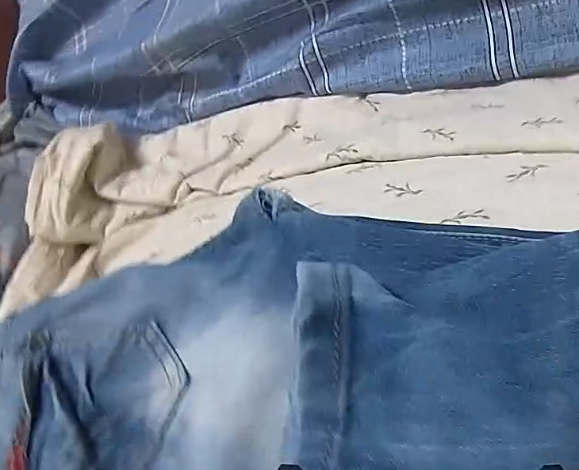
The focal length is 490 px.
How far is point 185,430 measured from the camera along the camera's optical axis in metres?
0.192

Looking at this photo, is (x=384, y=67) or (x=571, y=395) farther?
(x=384, y=67)

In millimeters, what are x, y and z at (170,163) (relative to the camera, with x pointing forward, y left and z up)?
(465, 117, 72)

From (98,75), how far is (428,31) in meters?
0.336

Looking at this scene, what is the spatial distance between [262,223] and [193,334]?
0.067 meters

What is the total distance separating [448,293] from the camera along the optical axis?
0.545ft

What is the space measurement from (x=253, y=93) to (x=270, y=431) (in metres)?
0.350

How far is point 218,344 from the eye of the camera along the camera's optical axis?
8.83 inches

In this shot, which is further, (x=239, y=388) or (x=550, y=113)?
(x=550, y=113)

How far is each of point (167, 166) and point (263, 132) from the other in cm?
9.9

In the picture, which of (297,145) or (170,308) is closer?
(170,308)

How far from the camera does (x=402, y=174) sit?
298 mm

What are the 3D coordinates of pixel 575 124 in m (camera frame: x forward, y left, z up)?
(0.261, -0.170, 0.077)

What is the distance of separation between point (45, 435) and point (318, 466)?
5.77 inches

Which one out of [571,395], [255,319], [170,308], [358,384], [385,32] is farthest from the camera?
[385,32]

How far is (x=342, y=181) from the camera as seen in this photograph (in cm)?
32.8

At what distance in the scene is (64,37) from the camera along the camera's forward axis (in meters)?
0.553

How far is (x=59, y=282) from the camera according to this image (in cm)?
42.6

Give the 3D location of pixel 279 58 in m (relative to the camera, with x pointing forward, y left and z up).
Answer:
(0.434, 0.016, 0.164)

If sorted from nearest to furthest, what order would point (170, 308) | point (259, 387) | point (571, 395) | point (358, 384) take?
point (571, 395)
point (358, 384)
point (259, 387)
point (170, 308)

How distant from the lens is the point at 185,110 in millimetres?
500

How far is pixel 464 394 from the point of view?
0.141 m

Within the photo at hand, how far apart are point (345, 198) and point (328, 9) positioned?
19.5 cm
